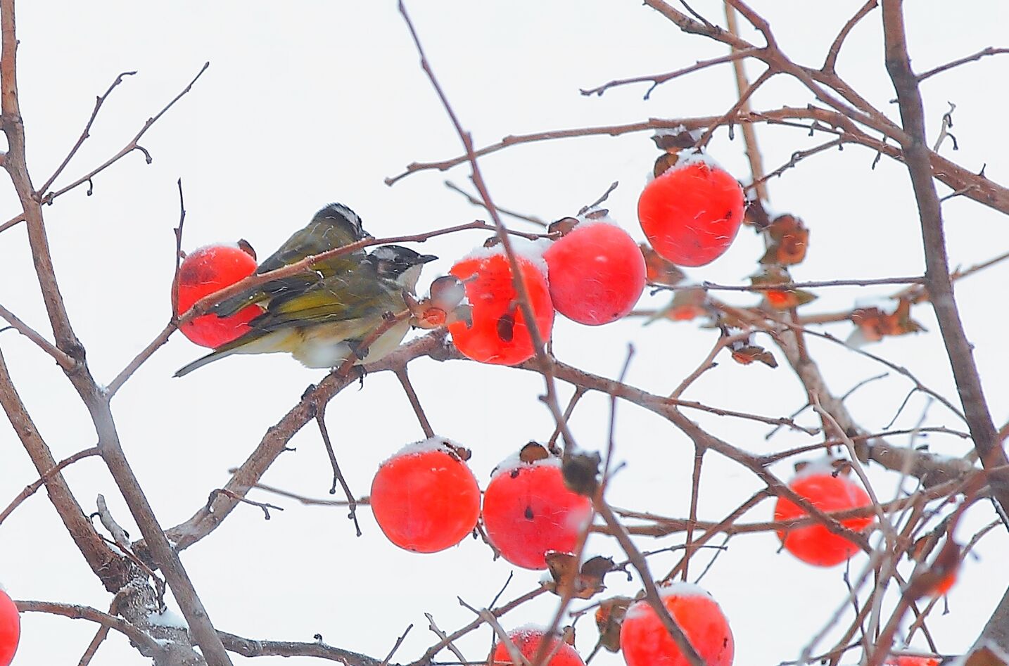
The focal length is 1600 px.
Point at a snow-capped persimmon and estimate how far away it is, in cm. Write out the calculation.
Position in the image: (500, 309)
Edges: (499, 364), (502, 251)
Apparent size = sqrt((502 - 499)**2 + (364 - 251)**2) = 113 px
True size ~ 7.0 cm
Depth = focal length * true size / apparent size = 1600 * 7.0 / 113 = 99.1 cm
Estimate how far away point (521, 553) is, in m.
1.015
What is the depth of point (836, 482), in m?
1.071
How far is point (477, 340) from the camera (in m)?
0.992
